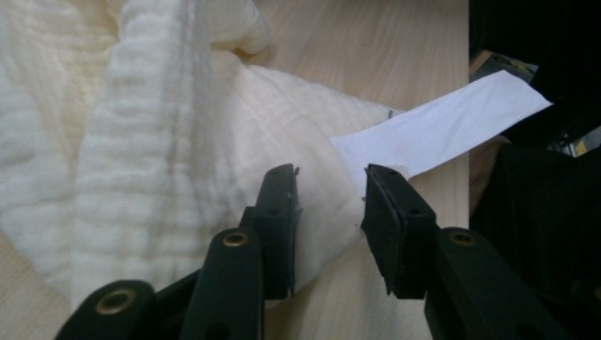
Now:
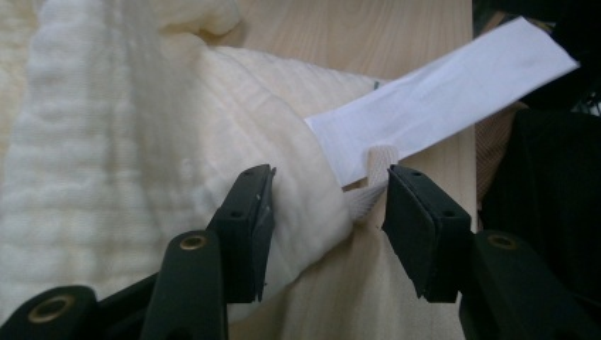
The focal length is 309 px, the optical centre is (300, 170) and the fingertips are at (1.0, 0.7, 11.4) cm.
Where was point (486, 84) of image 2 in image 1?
[480, 119]
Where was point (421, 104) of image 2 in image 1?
[426, 133]
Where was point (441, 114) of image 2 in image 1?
[442, 142]
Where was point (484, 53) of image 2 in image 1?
[476, 94]
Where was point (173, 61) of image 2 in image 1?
[213, 74]
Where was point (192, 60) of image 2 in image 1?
[230, 75]
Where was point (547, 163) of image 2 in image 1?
[526, 193]
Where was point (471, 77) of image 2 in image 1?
[468, 112]
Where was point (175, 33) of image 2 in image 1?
[216, 50]
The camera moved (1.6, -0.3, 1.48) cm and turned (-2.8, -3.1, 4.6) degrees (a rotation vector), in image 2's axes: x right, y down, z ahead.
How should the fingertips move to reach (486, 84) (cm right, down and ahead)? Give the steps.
Match in image 1: (480, 119)
Lens distortion: small
Without the rotation = (480, 119) rotated by (2.8, 3.1, -4.6) degrees = (500, 86)
Disparity in x = 500 − 486 = 14 px
Pixels from centre = 500 − 300 = 200 px
Depth = (focal length × move right − pixels from centre × move ahead) / disparity = (309 × 1.6 − 200 × 1.48) / 14 = (494.4 − 296) / 14 = 198.4 / 14 = 14.2 cm
Right of the camera = (x − centre x) × depth / focal length = (486 − 300) × 14.2 / 309 = 8.5 cm
Down from the camera = (y − centre y) × depth / focal length = (84 − 170) × 14.2 / 309 = -4.0 cm
Offset = (right, down, depth) − fingertips = (8.5, -4.0, 14.2) − (1.0, 0.7, 11.4) = (7.5, -4.7, 2.8) cm
Between the fingers? no
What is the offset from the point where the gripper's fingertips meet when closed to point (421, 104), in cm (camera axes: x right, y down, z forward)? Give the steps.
Match in image 1: (426, 133)
Lens distortion: small
Without the rotation = (426, 133) rotated by (2.8, 3.1, -4.6) degrees = (443, 105)
Disparity in x = 443 − 421 = 22 px
Pixels from centre = 443 − 300 = 143 px
Depth = (focal length × move right − pixels from centre × move ahead) / disparity = (309 × 1.6 − 143 × 1.48) / 22 = (494.4 − 211.64) / 22 = 282.76 / 22 = 12.9 cm
Right of the camera = (x − centre x) × depth / focal length = (421 − 300) × 12.9 / 309 = 5.1 cm
Down from the camera = (y − centre y) × depth / focal length = (104 − 170) × 12.9 / 309 = -2.8 cm
Offset = (right, down, depth) − fingertips = (5.1, -2.8, 12.9) − (1.0, 0.7, 11.4) = (4.1, -3.5, 1.5) cm
Between the fingers? no
